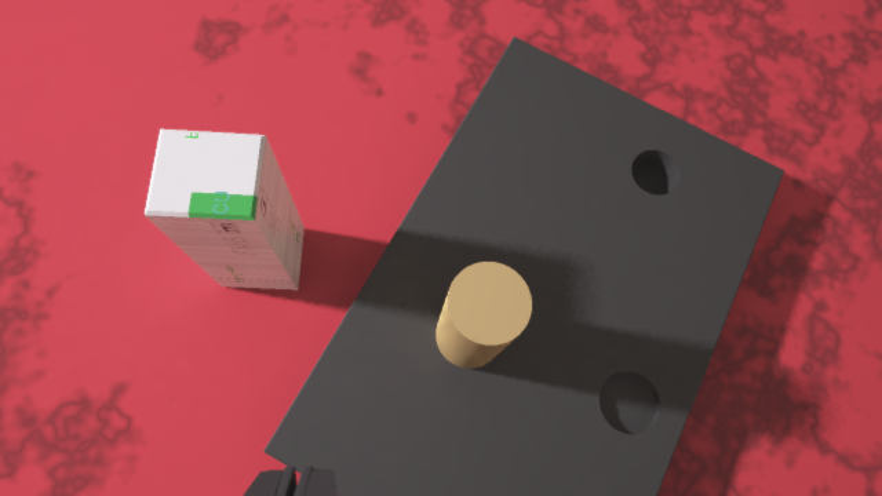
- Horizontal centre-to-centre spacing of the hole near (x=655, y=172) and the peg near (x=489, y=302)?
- 78 mm
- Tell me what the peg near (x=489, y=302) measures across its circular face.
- 19 mm
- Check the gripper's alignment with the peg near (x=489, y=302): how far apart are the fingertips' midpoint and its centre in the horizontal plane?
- 49 mm
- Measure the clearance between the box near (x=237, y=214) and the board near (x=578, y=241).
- 19 mm
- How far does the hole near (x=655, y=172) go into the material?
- 10 mm
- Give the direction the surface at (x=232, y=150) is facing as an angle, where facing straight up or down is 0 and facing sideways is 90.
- 0 degrees
